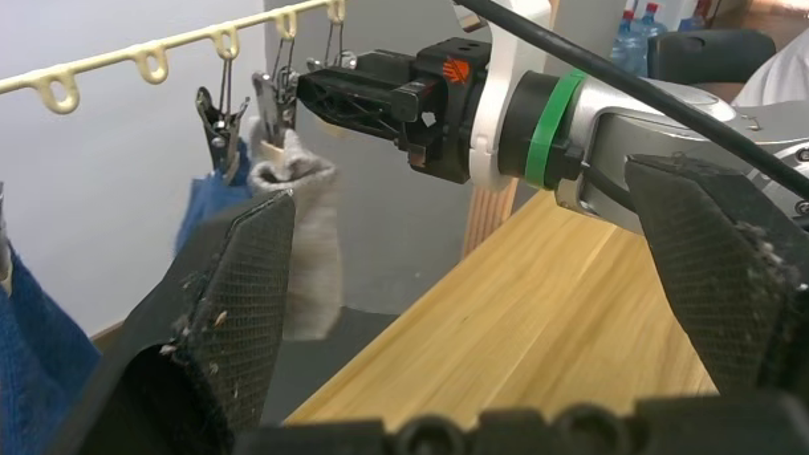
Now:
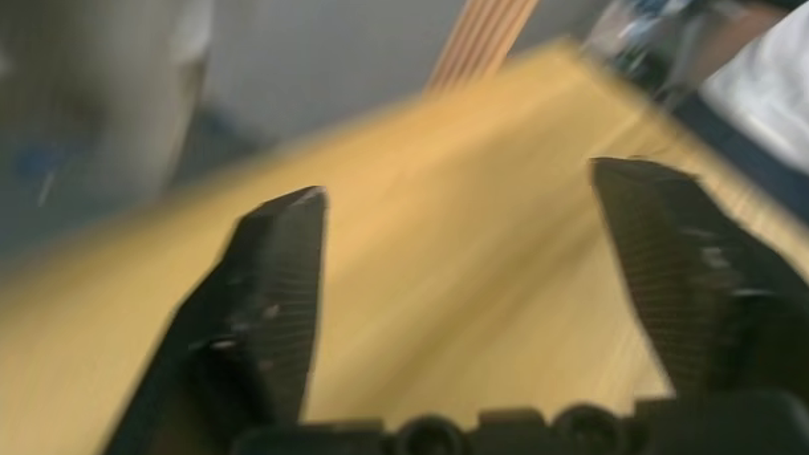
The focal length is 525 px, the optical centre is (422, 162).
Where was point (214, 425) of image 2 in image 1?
on the gripper
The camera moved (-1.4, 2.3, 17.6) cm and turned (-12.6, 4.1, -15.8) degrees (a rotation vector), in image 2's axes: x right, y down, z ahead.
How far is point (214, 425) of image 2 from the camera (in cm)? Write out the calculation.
Match in image 1: it moves with the camera, so can't triangulate
Depth by eye ≈ 6.6 cm
